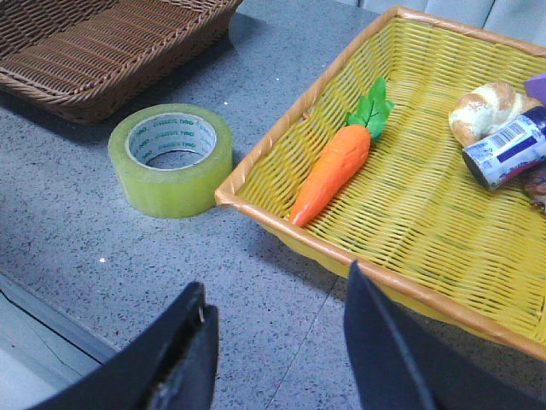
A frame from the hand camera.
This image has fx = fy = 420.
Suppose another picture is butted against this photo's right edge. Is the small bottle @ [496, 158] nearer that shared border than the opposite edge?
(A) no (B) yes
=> B
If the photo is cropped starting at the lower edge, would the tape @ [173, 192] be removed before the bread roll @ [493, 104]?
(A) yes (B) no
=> A
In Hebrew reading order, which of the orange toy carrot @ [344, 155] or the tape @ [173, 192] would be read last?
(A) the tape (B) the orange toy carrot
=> A
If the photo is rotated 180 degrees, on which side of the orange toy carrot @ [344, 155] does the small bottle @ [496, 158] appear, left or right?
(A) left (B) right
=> A
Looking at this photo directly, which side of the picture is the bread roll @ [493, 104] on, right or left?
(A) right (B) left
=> A
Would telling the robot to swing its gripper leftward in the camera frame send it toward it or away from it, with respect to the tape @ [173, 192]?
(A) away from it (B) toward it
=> B
